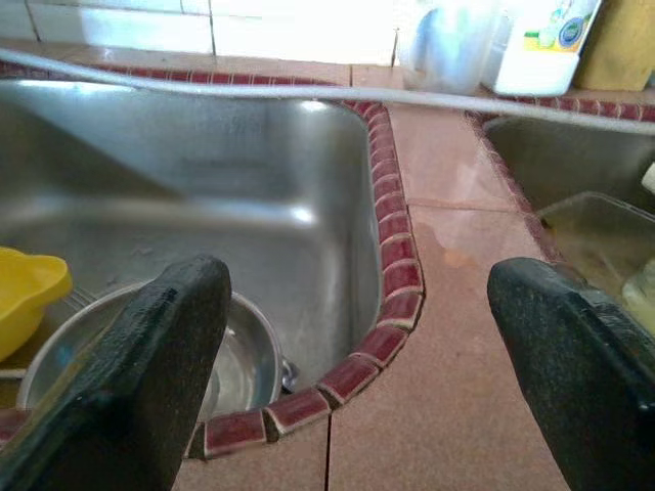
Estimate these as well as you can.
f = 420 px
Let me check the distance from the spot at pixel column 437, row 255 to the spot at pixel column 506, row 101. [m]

0.214 meters

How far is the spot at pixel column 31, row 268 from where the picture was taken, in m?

0.333 meters

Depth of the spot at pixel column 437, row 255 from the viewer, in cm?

20.4 centimeters

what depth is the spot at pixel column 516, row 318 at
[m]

0.090 meters

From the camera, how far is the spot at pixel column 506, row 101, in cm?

34.9 centimeters

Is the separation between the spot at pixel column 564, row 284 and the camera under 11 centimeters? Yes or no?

yes

